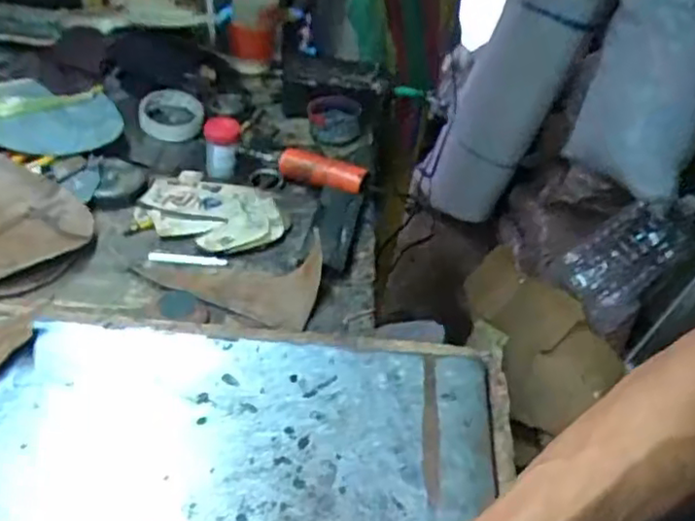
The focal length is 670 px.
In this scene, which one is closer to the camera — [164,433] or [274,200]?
[164,433]

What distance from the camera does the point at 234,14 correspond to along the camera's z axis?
112.1 cm

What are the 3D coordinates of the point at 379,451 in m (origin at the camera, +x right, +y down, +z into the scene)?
(0.025, 0.148, 0.515)

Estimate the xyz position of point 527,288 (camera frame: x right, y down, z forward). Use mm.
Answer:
(465, 72, 1719)

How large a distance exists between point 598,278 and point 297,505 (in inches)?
55.79

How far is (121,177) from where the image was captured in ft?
2.504

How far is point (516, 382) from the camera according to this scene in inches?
62.96

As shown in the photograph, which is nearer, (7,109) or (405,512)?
(405,512)

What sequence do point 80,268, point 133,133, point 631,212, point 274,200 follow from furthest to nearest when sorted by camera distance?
point 631,212, point 133,133, point 274,200, point 80,268

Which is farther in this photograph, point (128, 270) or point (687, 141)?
point (687, 141)

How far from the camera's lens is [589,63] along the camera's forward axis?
199.7cm

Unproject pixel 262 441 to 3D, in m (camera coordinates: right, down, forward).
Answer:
(-0.065, 0.140, 0.513)

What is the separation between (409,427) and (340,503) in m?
0.087

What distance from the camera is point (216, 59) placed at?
1032mm

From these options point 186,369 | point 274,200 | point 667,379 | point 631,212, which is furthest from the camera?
point 631,212

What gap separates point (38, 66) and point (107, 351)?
59.0 centimetres

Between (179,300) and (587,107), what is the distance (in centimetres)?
147.9

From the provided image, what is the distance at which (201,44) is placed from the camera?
101.3 cm

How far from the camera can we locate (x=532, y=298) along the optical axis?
5.583ft

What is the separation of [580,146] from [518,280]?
44.4cm

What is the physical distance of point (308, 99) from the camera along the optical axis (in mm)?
960

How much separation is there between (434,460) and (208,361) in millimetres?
206

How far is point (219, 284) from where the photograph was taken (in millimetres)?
677
